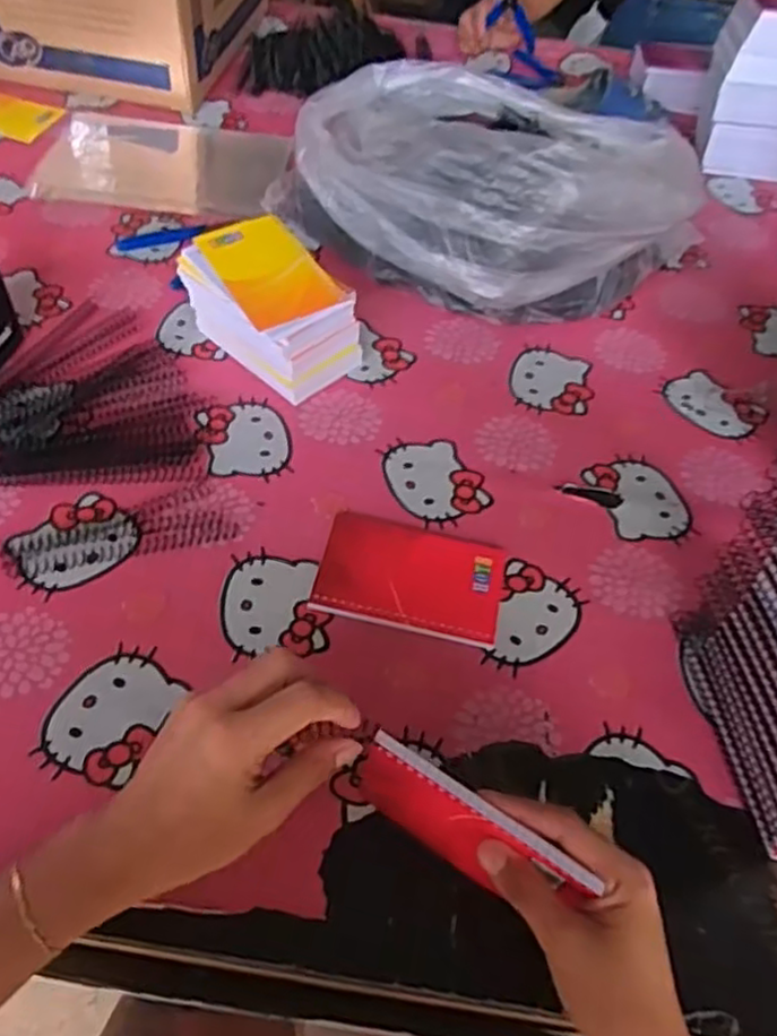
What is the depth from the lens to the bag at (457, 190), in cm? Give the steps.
Edges: (294, 134), (694, 243)
Real size parallel to the image plane ≈ 41.1 cm
Size in pixels = √((694 − 294)² + (243 − 134)²) = 415 px
Focal length ≈ 780 px
Distance from the camera = focal length × real size / size in pixels = 780 × 41.1 / 415 = 77.2 cm
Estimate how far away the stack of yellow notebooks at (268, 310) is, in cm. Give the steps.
Edges: (200, 235), (342, 377)
Real size parallel to the image plane ≈ 17.2 cm
Size in pixels = √((342 − 200)² + (377 − 235)²) = 201 px
Distance from the camera = focal length × real size / size in pixels = 780 × 17.2 / 201 = 66.7 cm
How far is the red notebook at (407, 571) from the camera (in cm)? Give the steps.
Edges: (322, 557), (502, 599)
Real size parallel to the image plane ≈ 13.2 cm
Size in pixels = √((502 − 322)² + (599 − 557)²) = 185 px
Distance from the camera = focal length × real size / size in pixels = 780 × 13.2 / 185 = 55.7 cm
